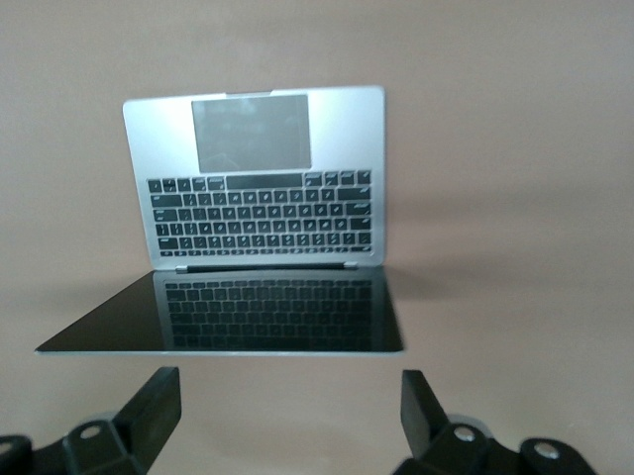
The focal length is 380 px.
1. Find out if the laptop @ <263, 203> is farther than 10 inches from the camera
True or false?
True
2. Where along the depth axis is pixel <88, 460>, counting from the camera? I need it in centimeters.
I'd say 9.4 centimeters.
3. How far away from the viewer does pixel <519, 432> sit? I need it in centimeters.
Maybe 54.8 centimeters.
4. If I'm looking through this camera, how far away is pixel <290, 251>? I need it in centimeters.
Roughly 48.5 centimeters.
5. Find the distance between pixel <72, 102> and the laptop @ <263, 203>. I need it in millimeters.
approx 257 millimeters
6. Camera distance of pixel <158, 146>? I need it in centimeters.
Somewhere near 45.7 centimeters.
